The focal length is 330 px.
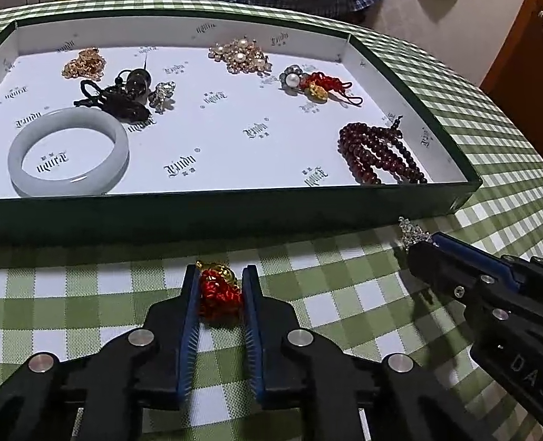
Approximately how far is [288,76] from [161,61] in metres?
0.10

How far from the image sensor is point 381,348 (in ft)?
0.46

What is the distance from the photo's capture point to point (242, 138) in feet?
0.64

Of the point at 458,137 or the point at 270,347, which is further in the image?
the point at 458,137

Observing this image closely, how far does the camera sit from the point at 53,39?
0.666ft

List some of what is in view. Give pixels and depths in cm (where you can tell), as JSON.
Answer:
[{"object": "white jade bangle", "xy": [67, 158]}, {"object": "green tray", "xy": [180, 210], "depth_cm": 12.0}, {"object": "black pendant", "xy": [122, 98], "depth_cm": 16.9}]

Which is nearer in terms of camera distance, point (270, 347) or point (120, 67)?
point (270, 347)

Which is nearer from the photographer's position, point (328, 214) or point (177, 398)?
point (177, 398)

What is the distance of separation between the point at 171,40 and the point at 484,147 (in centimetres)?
35.5

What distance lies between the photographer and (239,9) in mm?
416

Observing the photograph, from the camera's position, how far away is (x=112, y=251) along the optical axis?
5.09 inches

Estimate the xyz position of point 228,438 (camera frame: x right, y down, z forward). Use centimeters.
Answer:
(-1.2, 8.1, 10.0)

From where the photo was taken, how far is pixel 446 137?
8.33 inches

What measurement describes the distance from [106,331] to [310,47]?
0.30 m

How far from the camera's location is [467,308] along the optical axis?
0.11 meters

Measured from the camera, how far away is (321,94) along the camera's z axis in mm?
246

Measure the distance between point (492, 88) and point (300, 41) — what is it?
1.63 meters

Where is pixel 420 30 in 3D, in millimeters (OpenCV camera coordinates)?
(827, -957, 1370)
